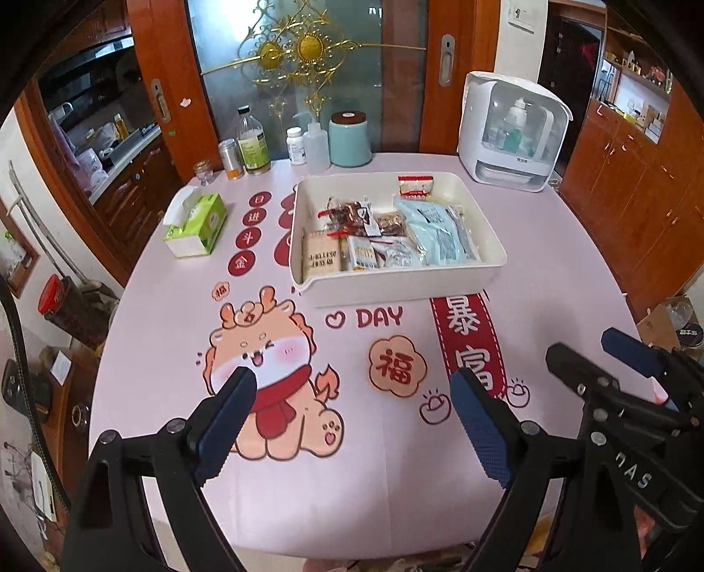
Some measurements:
Which is farther from the spot the photo was taken from, the pink table at (550,273) or the printed dragon at (264,374)? Answer: The pink table is farther.
For my depth test, please say which of the cream tray at (396,286) and pixel (163,149) is the farther object. Answer: That's pixel (163,149).
Distance from camera: which is greater, pixel (282,318) or pixel (316,404)? Answer: Farther: pixel (282,318)
Which is at a greater distance from the camera, pixel (174,350) or pixel (169,117)? Answer: Pixel (169,117), it's more distant.
